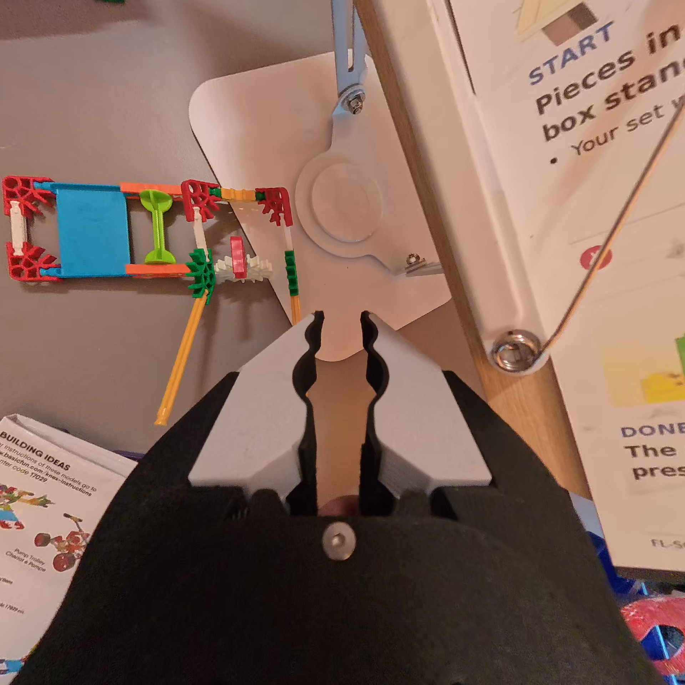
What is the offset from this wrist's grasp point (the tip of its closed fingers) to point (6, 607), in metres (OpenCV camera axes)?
(-0.196, 0.169, 0.015)

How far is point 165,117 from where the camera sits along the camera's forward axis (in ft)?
0.661

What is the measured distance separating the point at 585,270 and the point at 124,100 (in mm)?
282

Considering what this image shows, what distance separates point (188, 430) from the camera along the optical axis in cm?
7.3

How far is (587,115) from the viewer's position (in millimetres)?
71

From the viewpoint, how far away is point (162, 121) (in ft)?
0.659

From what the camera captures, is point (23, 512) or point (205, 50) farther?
point (205, 50)

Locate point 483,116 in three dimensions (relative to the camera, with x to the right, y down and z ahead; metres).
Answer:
(0.039, -0.062, 0.079)

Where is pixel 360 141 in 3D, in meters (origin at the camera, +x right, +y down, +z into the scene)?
(0.015, -0.167, 0.239)

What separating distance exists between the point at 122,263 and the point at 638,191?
0.247 meters

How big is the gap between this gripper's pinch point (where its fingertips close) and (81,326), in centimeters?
17.7

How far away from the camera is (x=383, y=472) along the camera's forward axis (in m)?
0.073

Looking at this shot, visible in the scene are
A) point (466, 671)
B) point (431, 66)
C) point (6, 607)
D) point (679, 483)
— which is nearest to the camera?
point (466, 671)

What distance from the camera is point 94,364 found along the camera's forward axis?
193mm

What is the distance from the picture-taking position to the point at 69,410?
19.0 centimetres

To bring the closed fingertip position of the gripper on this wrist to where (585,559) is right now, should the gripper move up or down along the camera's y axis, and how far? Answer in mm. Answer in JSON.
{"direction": "down", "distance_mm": 53}

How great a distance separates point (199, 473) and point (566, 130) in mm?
122

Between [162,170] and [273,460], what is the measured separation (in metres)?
0.230

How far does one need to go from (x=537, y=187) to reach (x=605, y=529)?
0.113 m

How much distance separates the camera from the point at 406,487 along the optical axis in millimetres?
69

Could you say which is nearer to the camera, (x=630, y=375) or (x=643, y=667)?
(x=643, y=667)

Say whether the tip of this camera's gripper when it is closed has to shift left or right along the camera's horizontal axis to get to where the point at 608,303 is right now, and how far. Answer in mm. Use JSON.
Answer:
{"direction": "right", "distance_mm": 74}

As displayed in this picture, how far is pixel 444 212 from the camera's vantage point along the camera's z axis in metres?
0.072

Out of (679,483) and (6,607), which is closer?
(679,483)

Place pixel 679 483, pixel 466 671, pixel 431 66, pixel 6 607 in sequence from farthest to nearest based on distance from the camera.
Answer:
pixel 6 607
pixel 679 483
pixel 431 66
pixel 466 671

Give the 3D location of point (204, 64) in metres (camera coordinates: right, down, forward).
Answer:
(-0.100, -0.201, 0.208)

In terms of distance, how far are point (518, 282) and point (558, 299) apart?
0.078 feet
